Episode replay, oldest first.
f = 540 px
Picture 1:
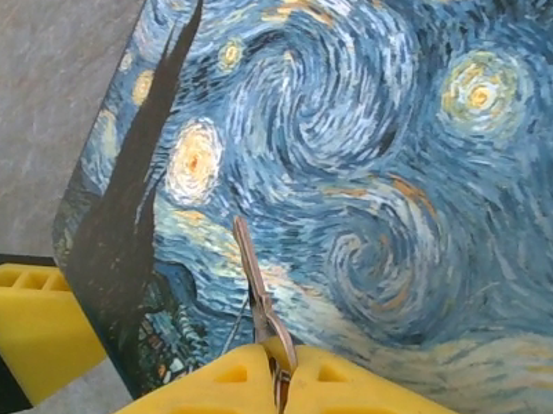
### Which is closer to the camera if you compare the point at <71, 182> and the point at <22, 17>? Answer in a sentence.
Out of the point at <71, 182> and the point at <22, 17>, closest to the camera is the point at <71, 182>.

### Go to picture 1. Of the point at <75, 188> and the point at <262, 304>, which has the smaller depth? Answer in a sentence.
When the point at <75, 188> and the point at <262, 304> are compared by distance to the camera, the closer is the point at <262, 304>.

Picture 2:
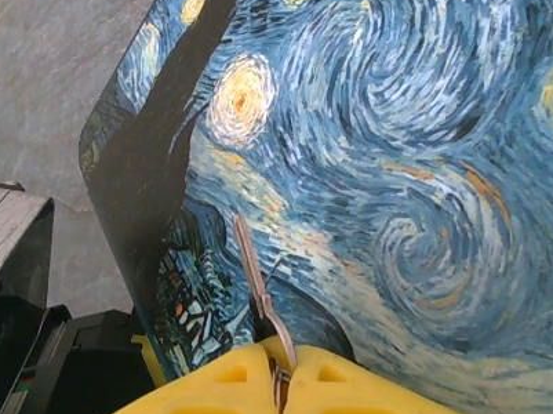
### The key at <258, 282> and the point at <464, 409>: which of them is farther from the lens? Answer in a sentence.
Of the key at <258, 282> and the point at <464, 409>, the one with the larger depth is the key at <258, 282>.

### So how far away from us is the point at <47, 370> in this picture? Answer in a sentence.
The distance from the camera to the point at <47, 370> is 0.159 m.

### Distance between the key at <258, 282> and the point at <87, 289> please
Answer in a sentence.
The key at <258, 282> and the point at <87, 289> sit about 0.226 m from each other.

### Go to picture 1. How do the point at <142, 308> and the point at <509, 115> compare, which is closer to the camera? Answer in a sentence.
Comparing the point at <142, 308> and the point at <509, 115>, the smaller distance from the camera belongs to the point at <509, 115>.

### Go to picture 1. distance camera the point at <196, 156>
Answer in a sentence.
From the lens, the point at <196, 156> is about 0.139 m away.

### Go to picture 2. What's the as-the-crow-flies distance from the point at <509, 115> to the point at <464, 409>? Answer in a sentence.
A string stretched from the point at <509, 115> to the point at <464, 409> would measure 0.045 m.

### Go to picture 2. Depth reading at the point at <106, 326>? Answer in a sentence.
In camera coordinates, the point at <106, 326> has a depth of 0.172 m.

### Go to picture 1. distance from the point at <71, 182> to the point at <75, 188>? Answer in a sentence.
Measured point to point, the point at <71, 182> and the point at <75, 188> are 0.004 m apart.

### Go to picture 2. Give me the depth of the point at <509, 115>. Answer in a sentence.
The point at <509, 115> is at a depth of 0.083 m.

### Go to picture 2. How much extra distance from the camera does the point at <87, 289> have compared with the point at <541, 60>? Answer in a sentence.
Relative to the camera, the point at <87, 289> is deeper than the point at <541, 60> by 0.228 m.

